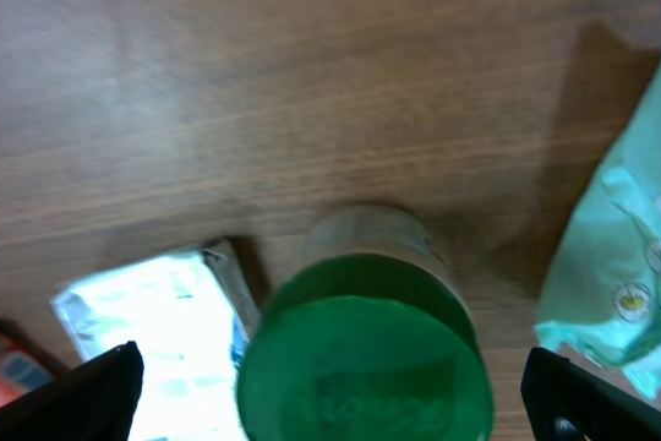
From the hand's current position, the teal packet at 633,305 is to the right.
Counting only the direction the gripper points, the teal packet at 633,305 is ahead of the jaw tips by 3.4cm.
